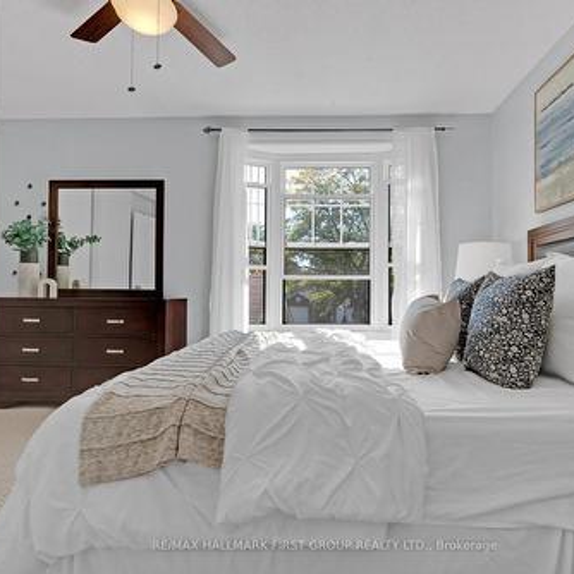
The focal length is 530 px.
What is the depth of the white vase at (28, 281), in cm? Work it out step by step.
Endpoints: (28, 262), (28, 297)
Real span ≈ 27.5 cm
Span in the image = 297 − 262 = 35 px
Distance from the camera = focal length × real span / span in the image = 530 × 27.5 / 35 = 416.4 cm
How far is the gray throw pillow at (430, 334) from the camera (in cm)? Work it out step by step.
Endpoints: (430, 294), (430, 374)
Real span ≈ 28.4 cm
Span in the image = 374 − 294 = 80 px
Distance from the camera = focal length × real span / span in the image = 530 × 28.4 / 80 = 188.2 cm
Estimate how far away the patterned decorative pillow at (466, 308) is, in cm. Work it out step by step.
Endpoints: (494, 272), (456, 357)
Real span ≈ 40.3 cm
Span in the image = √((494 − 456)² + (357 − 272)²) = 93 px
Distance from the camera = focal length × real span / span in the image = 530 × 40.3 / 93 = 229.7 cm
